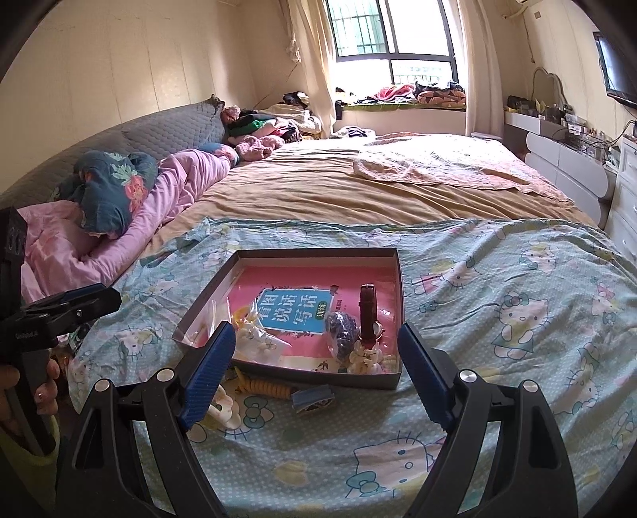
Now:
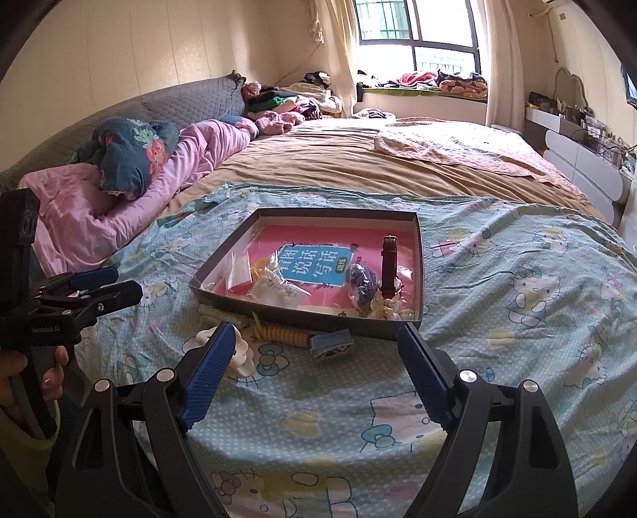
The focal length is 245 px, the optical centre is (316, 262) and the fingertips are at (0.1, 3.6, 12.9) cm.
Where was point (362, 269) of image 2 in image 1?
[341, 319]
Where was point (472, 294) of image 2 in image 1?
[456, 332]
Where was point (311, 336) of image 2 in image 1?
[292, 390]
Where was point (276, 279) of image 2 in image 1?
[255, 331]
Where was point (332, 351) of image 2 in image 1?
[314, 405]
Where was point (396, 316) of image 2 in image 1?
[376, 367]
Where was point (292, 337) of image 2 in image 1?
[275, 390]
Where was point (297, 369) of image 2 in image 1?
[282, 421]
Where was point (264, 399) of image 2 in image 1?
[253, 450]
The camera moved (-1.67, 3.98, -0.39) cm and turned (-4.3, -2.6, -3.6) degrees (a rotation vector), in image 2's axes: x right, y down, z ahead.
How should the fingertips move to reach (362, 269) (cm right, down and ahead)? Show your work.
Match in image 1: (341, 319)
Lens distortion: small
Without the rotation = (341, 319) rotated by (4.3, 2.6, 3.6) degrees = (349, 302)
Shift in y = 302 - 269 = 33 px
Pixels from centre = 302 - 262 = 40 px
Depth = (focal length * move down - pixels from centre * move ahead) / shift = (245 * 3.98 - 40 * (-0.39)) / 33 = (975.1 - (-15.6)) / 33 = 990.7 / 33 = 30.0 cm
Right of the camera = (x - centre x) * depth / focal length = (362 - 316) * 30.0 / 245 = 5.6 cm
Down from the camera = (y - centre y) * depth / focal length = (269 - 262) * 30.0 / 245 = 0.9 cm
Offset = (right, down, depth) - fingertips = (5.6, 0.9, 30.0) - (0.1, 3.6, 12.9) = (5.5, -2.7, 17.1) cm
Between the fingers? no
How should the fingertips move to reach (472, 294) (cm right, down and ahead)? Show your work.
Match in image 1: (456, 332)
Lens distortion: too large to triangulate
Estimated depth ≈ 26.1 cm
Right of the camera ≈ 19.7 cm
Down from the camera ≈ 4.0 cm
Offset = (right, down, depth) - fingertips = (19.7, 4.0, 26.1) - (0.1, 3.6, 12.9) = (19.6, 0.4, 13.2) cm
Between the fingers? no
